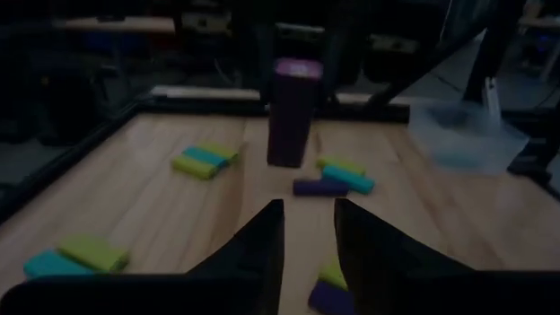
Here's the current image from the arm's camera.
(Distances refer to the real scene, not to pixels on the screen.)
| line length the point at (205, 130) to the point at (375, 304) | 54.1 cm. |
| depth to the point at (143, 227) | 34.4 cm. |
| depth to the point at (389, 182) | 43.6 cm. |
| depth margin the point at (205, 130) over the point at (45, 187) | 17.5 cm. |
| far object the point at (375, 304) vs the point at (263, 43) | The point at (263, 43). |
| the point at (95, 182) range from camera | 41.9 cm. |
